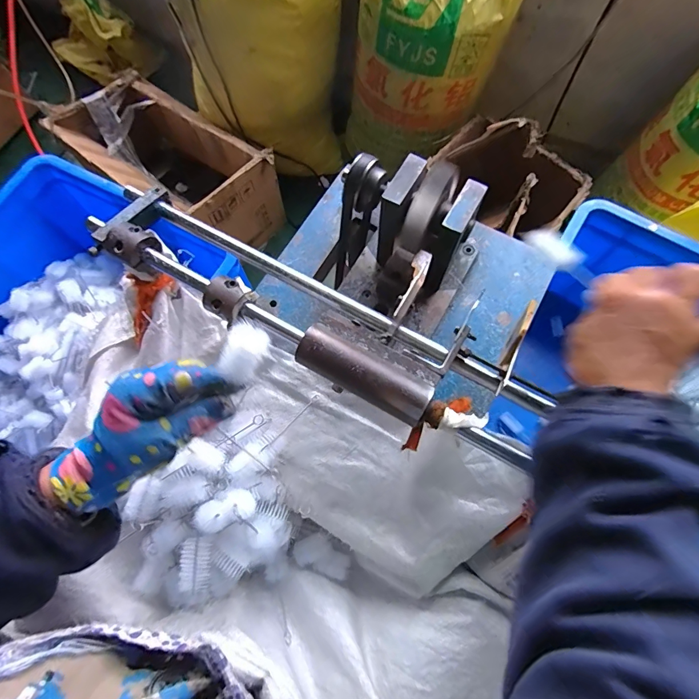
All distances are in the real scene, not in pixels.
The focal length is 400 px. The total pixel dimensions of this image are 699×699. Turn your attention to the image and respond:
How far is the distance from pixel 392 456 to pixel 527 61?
1.073 metres

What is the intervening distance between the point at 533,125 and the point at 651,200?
0.325 m

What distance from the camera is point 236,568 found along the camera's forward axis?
383 millimetres

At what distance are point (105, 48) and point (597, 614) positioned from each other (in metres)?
1.972

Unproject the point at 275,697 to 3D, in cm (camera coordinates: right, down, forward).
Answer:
(-5.6, 26.4, 30.5)

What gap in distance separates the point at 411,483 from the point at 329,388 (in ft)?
0.436

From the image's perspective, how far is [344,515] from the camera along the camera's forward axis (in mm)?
405

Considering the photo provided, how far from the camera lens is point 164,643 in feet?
0.700

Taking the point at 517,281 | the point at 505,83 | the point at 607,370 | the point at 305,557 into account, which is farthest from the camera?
the point at 505,83

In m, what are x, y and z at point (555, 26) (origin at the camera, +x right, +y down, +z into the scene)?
(0.476, -0.744, 0.926)

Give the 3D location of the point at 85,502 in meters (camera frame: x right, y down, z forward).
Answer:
(-0.180, 0.105, 0.275)

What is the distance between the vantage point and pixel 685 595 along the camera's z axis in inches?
7.51

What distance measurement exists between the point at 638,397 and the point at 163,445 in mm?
304

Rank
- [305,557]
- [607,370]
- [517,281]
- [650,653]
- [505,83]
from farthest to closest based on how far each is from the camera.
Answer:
1. [505,83]
2. [517,281]
3. [305,557]
4. [607,370]
5. [650,653]

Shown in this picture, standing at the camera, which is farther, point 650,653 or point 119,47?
point 119,47

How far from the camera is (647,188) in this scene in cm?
90.9

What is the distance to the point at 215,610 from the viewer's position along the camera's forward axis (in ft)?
1.250

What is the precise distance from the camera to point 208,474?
1.216 ft

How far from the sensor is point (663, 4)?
36.10 inches

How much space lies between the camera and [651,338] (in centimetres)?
25.8

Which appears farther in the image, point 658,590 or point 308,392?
point 308,392

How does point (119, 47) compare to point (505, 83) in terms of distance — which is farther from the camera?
point (119, 47)

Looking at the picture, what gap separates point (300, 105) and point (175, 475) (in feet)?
3.365
